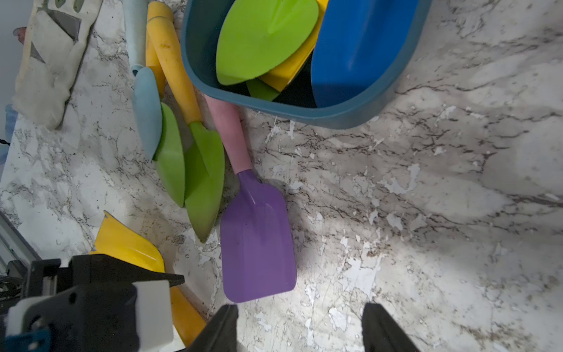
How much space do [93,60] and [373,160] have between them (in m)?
0.412

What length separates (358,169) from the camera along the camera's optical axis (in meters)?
0.181

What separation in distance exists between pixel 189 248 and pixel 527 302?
0.882 ft

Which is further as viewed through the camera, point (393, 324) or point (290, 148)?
point (290, 148)

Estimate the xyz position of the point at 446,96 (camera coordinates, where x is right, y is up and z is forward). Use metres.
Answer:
(0.114, 0.051, 0.160)

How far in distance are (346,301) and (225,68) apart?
192 millimetres

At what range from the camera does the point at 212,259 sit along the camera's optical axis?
234 millimetres

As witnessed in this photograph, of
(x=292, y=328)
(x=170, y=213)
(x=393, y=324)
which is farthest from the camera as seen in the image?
(x=170, y=213)

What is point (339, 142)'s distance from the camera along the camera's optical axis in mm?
189

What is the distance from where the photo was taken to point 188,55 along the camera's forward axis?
18.0cm

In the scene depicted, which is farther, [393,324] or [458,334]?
[458,334]

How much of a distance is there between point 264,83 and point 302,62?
3.5 centimetres

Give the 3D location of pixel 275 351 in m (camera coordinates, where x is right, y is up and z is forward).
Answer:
(-0.005, -0.139, 0.196)

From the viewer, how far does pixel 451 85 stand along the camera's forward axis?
159mm

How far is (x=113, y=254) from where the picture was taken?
0.887 feet

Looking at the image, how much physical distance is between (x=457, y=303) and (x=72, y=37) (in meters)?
0.545

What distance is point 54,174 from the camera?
1.252ft

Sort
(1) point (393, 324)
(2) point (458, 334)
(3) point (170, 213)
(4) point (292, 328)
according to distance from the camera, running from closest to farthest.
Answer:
(1) point (393, 324), (2) point (458, 334), (4) point (292, 328), (3) point (170, 213)

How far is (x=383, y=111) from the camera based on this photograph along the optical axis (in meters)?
0.177

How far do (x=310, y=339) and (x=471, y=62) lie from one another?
0.730ft

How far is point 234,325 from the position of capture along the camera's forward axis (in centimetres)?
9.1

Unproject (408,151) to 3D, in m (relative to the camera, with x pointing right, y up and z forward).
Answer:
(0.092, 0.016, 0.167)

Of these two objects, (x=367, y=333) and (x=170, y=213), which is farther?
(x=170, y=213)
